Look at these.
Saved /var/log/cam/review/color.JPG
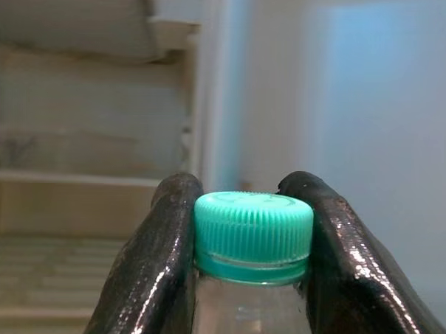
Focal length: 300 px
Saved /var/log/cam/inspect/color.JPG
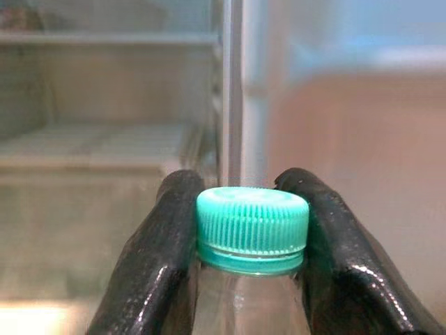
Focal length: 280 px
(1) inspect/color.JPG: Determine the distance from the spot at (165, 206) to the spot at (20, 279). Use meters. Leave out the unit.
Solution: 0.539
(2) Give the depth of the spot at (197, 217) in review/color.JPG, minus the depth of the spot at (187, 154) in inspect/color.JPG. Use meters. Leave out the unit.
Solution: -0.329
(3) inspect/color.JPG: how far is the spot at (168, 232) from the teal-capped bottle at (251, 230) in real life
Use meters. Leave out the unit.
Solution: 0.019
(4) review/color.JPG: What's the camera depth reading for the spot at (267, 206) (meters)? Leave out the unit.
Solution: 0.066
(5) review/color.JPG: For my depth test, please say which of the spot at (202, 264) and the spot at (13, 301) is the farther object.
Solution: spot at (13, 301)
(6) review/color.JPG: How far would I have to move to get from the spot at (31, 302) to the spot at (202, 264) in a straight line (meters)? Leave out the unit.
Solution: 0.394
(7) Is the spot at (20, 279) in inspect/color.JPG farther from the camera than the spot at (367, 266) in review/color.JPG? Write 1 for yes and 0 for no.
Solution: 1
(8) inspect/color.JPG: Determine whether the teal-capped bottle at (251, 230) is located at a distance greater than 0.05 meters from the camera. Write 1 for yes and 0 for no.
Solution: 1
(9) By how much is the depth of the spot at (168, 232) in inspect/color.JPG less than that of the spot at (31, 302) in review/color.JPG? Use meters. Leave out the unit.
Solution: 0.293
